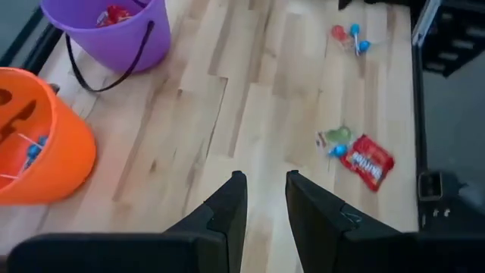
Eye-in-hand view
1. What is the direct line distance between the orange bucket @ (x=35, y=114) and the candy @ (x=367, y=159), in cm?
56.0
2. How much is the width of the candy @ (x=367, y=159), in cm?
7.2
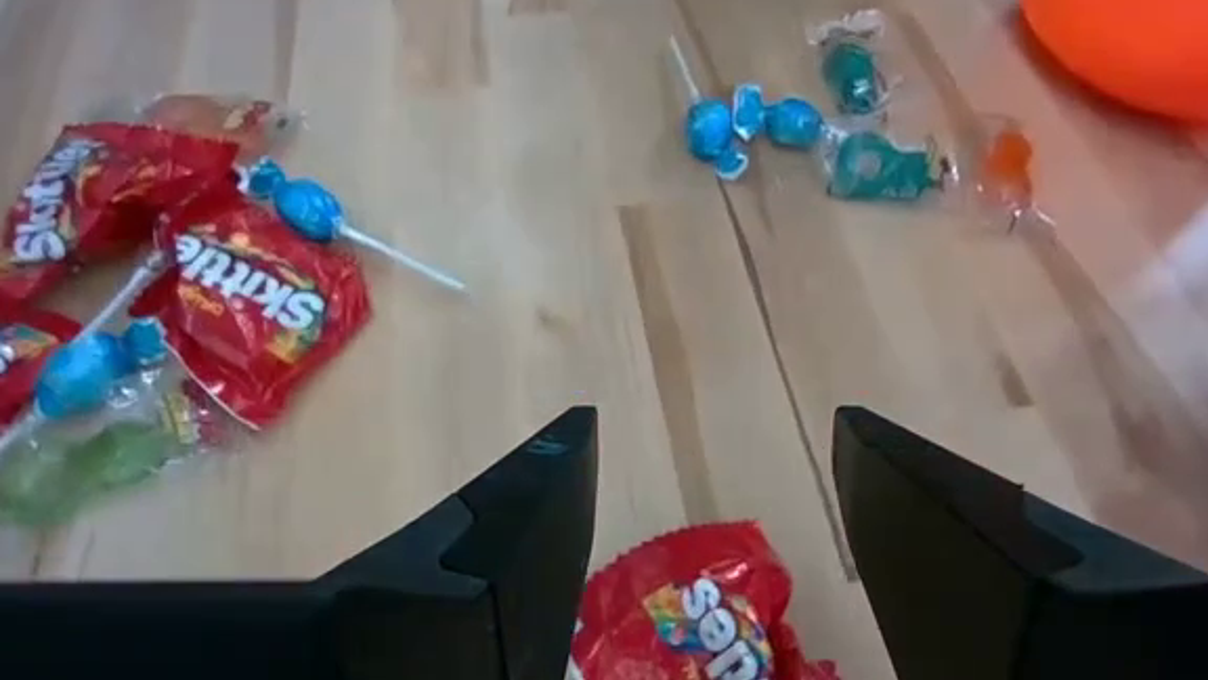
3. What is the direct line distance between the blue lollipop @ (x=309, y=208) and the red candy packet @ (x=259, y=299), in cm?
3.8
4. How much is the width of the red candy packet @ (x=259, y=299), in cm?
7.2
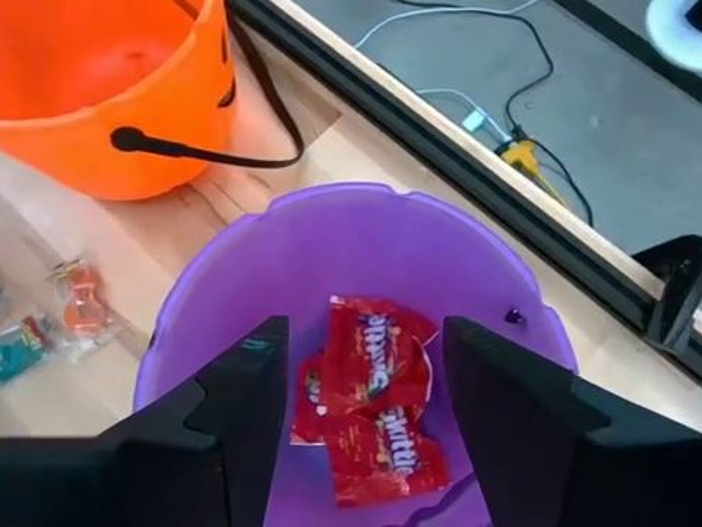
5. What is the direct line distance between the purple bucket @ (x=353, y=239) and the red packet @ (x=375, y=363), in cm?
7.8
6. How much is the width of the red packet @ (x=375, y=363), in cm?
6.1
